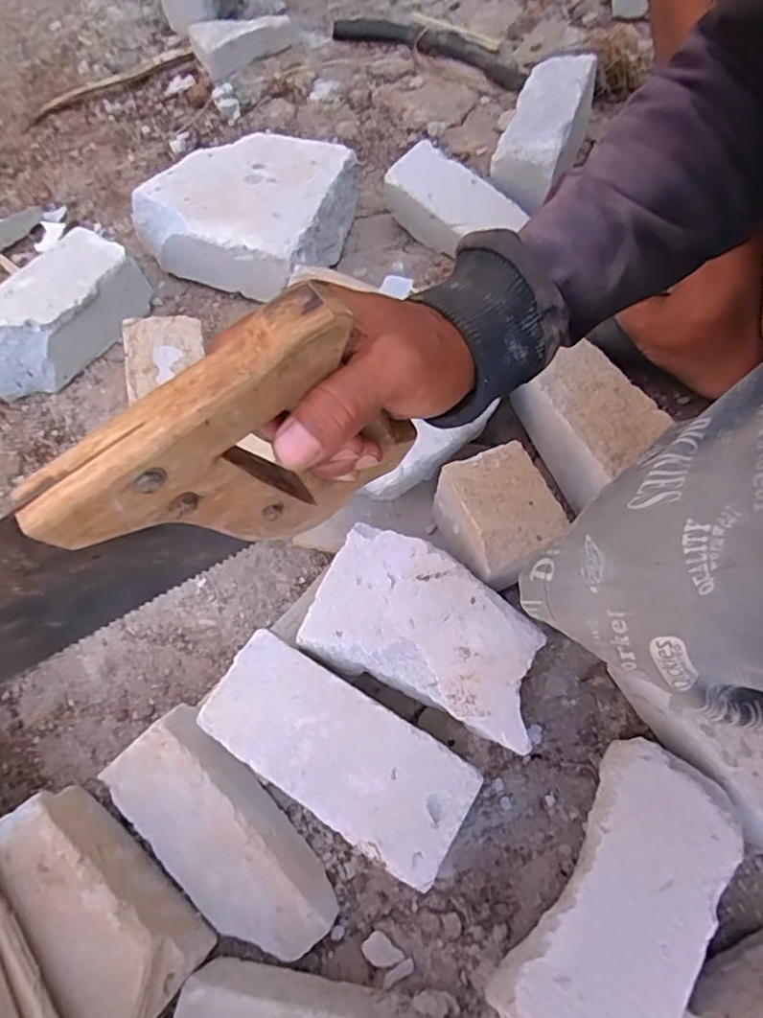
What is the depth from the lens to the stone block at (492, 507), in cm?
49.1
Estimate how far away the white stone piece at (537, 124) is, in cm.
69.0
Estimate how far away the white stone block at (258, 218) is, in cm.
68.8
